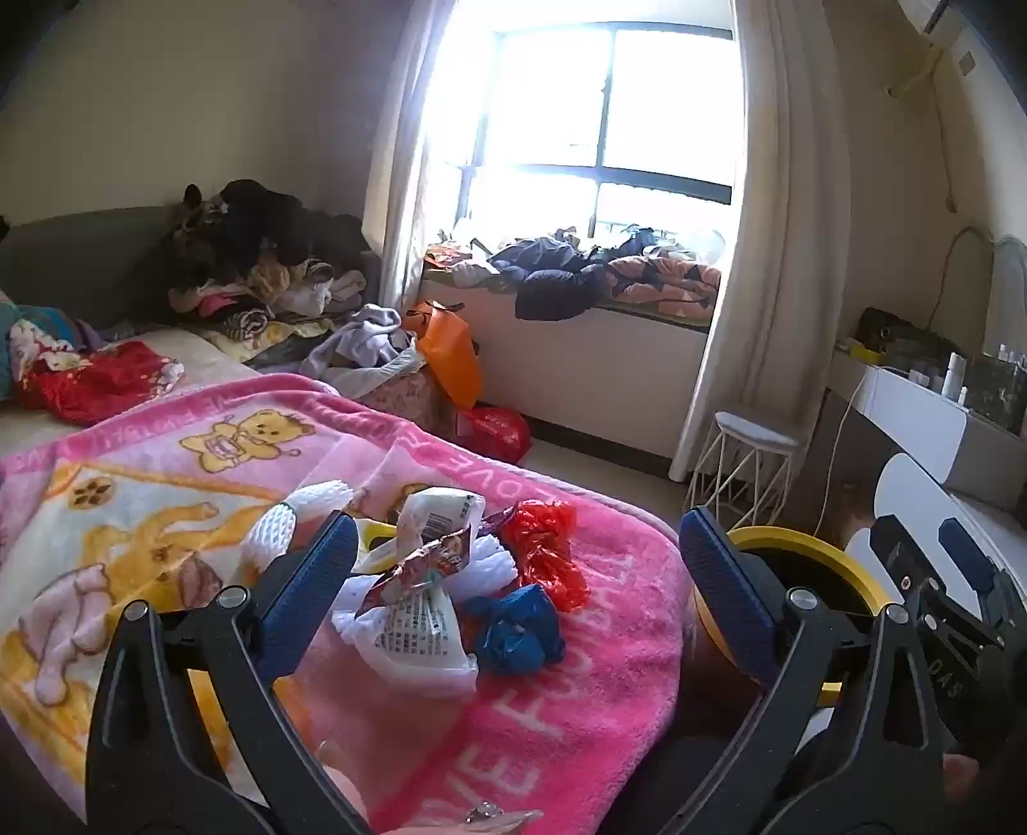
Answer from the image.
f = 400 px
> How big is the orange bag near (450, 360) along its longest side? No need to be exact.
47 cm
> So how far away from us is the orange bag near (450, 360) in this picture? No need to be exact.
159 cm
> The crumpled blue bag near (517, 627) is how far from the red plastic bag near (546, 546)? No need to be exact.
9 cm
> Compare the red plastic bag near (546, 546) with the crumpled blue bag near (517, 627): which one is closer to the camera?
the crumpled blue bag
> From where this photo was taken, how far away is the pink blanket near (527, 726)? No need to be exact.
20 cm
